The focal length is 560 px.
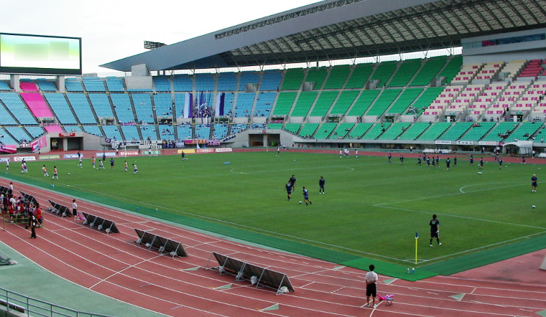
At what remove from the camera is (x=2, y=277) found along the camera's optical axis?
707 inches

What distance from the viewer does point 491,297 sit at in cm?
1534

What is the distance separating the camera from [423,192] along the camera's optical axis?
116 ft

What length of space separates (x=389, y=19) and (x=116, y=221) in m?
56.5

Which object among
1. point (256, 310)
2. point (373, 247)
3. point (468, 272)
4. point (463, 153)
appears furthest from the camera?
point (463, 153)

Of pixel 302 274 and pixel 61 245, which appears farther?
pixel 61 245

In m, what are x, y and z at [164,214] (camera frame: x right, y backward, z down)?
(-5.71, -29.39, 2.95)

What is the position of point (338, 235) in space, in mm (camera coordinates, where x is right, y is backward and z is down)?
(2792, -23463, 3284)

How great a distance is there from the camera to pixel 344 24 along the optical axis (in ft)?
251

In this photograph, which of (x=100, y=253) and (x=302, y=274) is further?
(x=100, y=253)

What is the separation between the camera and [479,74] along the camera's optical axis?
79496mm

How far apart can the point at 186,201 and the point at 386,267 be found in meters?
17.4

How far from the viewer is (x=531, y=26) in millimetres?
73495

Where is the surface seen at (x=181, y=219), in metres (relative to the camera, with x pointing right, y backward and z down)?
(-4.59, -27.87, 3.05)

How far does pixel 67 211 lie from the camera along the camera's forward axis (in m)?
29.4

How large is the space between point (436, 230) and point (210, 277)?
894cm

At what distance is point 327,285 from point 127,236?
11.0m

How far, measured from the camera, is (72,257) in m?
21.0

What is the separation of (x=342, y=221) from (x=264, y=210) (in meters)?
5.11

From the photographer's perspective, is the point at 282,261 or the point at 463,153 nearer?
the point at 282,261

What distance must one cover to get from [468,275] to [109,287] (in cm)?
1127

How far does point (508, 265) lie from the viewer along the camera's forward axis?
60.6 feet

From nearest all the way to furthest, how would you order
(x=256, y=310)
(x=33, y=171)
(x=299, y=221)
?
(x=256, y=310), (x=299, y=221), (x=33, y=171)
